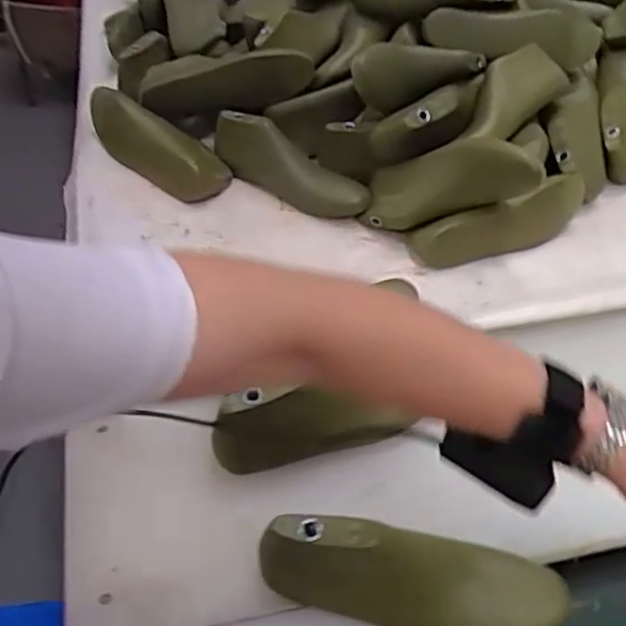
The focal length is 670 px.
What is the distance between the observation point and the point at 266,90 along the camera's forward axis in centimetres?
85.3

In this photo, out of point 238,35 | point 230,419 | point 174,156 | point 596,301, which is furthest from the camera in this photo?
point 238,35

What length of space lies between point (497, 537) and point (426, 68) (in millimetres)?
574

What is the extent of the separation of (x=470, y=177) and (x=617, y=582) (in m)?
0.430

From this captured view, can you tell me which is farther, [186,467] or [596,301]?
[596,301]

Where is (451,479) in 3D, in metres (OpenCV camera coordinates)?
(0.119, 0.144, 0.576)

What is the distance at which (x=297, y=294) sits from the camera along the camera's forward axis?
34.9 cm

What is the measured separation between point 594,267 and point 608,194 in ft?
0.477

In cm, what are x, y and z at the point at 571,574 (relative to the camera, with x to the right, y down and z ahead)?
(22.7, 23.0, 58.5)

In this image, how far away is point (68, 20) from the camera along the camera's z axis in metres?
2.017

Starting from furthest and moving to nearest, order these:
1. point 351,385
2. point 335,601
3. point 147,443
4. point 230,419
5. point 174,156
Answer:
point 174,156
point 147,443
point 230,419
point 335,601
point 351,385

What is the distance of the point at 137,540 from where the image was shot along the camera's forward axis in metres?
0.622

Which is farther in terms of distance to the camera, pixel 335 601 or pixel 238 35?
pixel 238 35

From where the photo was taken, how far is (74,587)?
0.511 m

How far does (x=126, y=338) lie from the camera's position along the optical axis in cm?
28.4

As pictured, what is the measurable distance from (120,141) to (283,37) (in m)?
0.257

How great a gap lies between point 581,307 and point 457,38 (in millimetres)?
410

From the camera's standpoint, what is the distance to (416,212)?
796mm

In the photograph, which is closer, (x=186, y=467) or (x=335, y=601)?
(x=335, y=601)

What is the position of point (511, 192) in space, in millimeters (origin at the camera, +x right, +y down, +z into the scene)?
(221, -134, 742)

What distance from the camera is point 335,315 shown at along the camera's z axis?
1.129 feet

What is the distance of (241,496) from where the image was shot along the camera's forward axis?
61.5cm

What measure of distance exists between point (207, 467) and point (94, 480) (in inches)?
4.21
